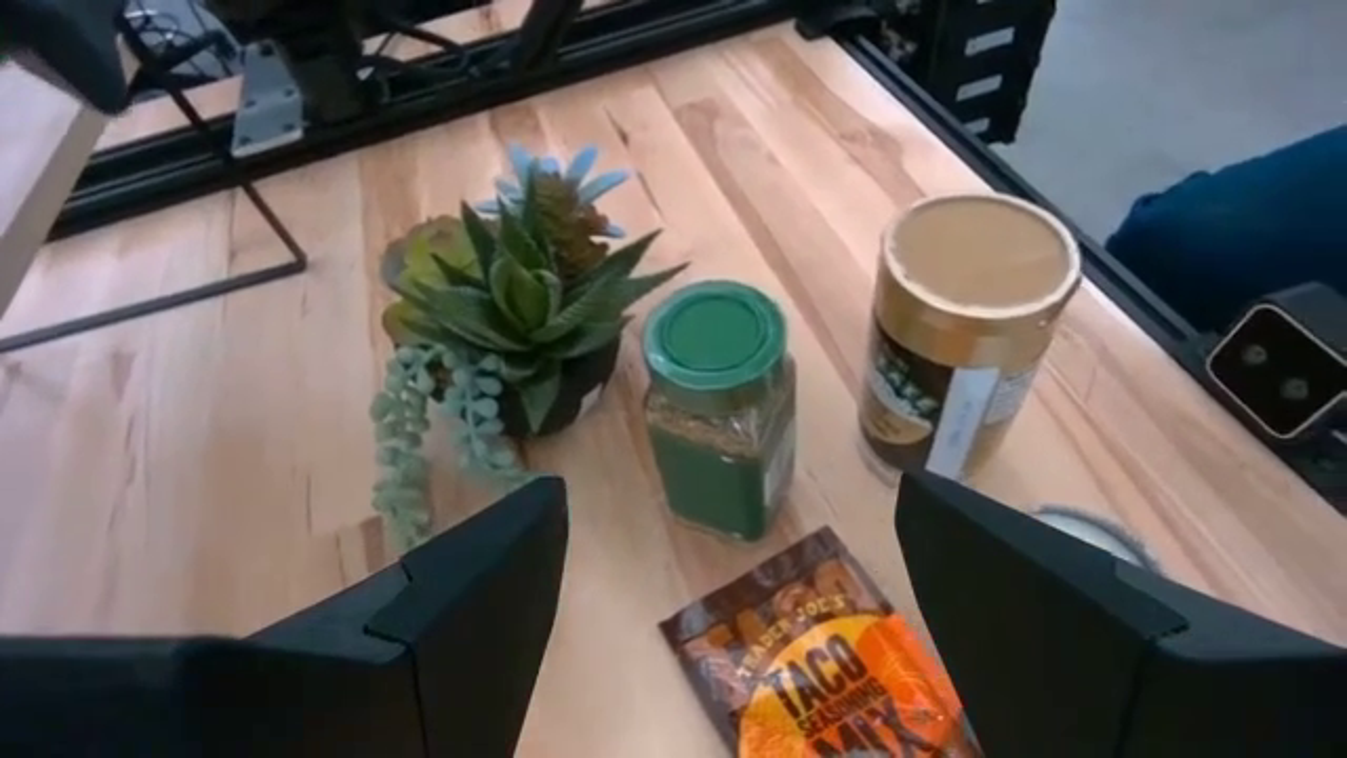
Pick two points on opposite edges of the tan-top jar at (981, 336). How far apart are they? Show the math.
Physical size ~ 5.3 cm
Opposite edges: (872, 322), (1047, 345)
Size in pixels = sqrt((1047 - 872)**2 + (345 - 322)**2) = 177 px
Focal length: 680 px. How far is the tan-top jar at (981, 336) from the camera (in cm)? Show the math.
Distance = focal length * physical size / size in pixels = 680 * 5.3 / 177 = 20.4 cm
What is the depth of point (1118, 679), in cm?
6.1
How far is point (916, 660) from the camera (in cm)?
24.0
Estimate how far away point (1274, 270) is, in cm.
55.1
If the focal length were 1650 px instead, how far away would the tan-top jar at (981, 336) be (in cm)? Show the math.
Distance = focal length * physical size / size in pixels = 1650 * 5.3 / 177 = 49.4 cm
